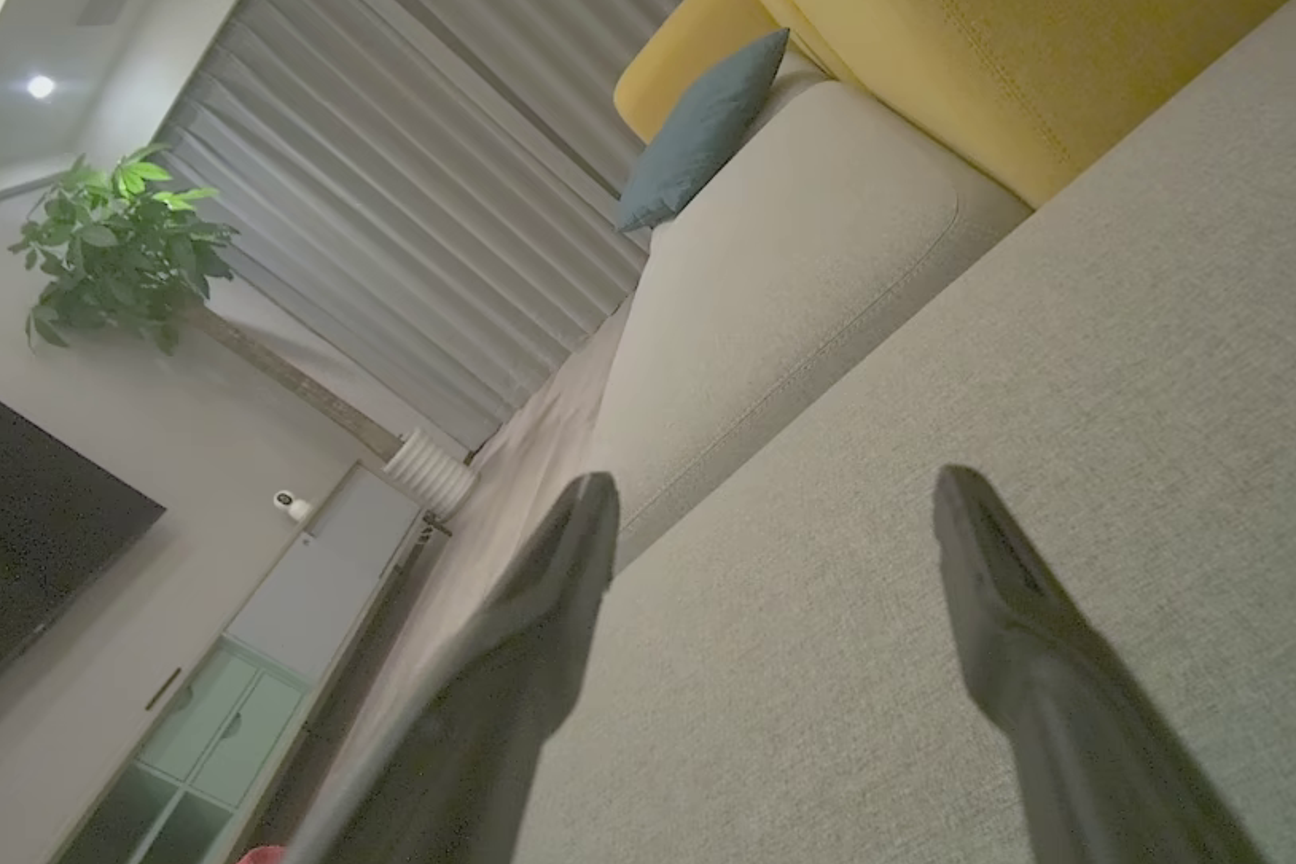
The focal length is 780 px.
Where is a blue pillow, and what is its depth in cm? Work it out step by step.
Pixel: (696, 140)
Edge pixels: (636, 228), (769, 35)
Size in pixels = √((769 − 636)² + (228 − 35)²) = 234 px
Actual size ≈ 51.1 cm
Depth = focal length × actual size / size in pixels = 780 × 51.1 / 234 = 170.3 cm
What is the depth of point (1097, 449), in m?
0.263
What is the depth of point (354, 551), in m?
2.892
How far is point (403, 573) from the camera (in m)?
3.346
